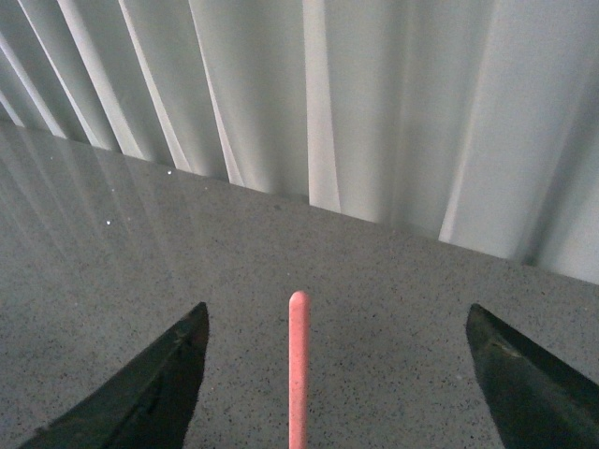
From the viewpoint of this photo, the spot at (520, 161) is 36.8 cm away.
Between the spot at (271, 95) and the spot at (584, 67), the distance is 33.7 cm.
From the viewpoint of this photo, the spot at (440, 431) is 29.1 cm away.
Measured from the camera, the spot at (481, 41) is 32.0 cm away.
